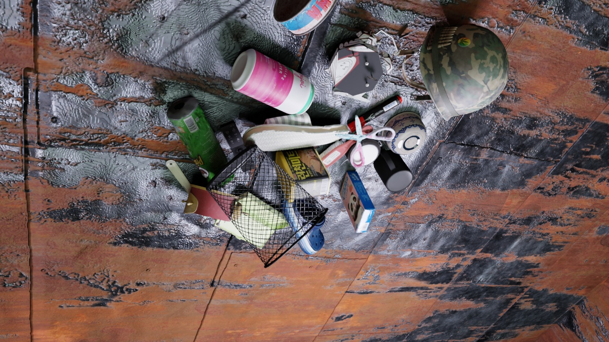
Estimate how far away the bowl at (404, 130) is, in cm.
113.2
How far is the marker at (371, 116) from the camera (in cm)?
107.7
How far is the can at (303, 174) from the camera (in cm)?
107.1
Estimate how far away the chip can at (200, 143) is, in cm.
96.9
